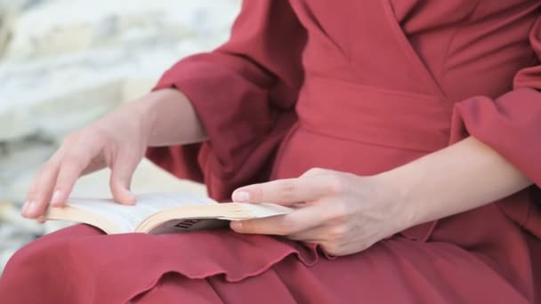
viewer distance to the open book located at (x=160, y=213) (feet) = 4
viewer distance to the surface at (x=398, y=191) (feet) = 4
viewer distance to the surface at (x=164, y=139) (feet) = 5
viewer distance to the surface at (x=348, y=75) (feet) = 4
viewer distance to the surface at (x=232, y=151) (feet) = 5
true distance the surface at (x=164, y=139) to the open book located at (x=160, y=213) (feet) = 1
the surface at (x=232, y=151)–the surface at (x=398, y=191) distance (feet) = 1
